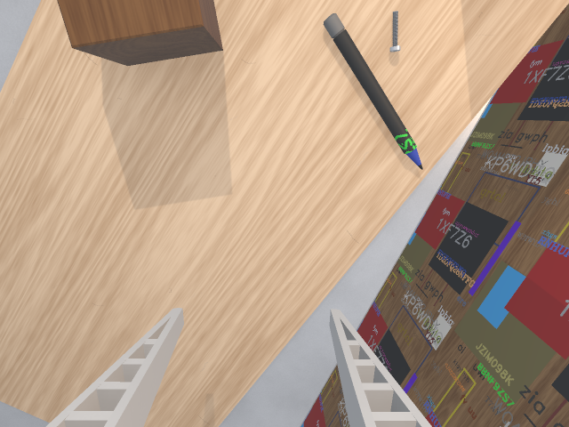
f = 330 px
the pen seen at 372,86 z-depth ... 18.2 cm
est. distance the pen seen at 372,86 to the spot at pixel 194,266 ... 15.6 cm
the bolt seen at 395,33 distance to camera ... 17.8 cm
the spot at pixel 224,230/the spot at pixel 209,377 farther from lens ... the spot at pixel 209,377
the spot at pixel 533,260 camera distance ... 48.5 cm
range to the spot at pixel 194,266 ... 21.9 cm
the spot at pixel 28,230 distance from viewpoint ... 20.8 cm
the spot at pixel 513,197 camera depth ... 56.6 cm
